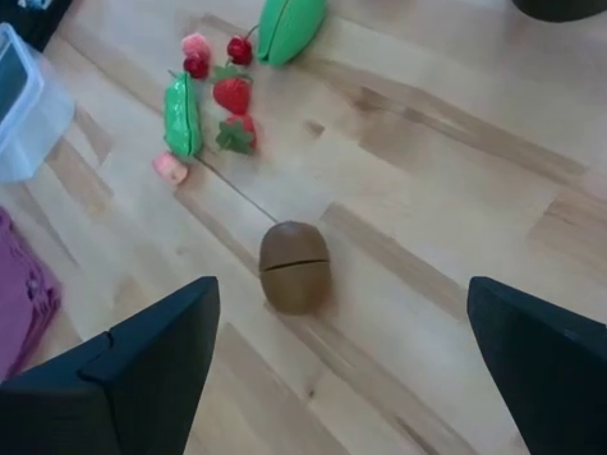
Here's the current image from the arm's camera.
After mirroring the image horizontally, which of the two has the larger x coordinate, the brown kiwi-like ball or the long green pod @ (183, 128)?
The long green pod
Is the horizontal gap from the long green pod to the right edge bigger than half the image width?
Yes
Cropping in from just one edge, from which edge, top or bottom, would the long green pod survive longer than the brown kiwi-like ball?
Bottom
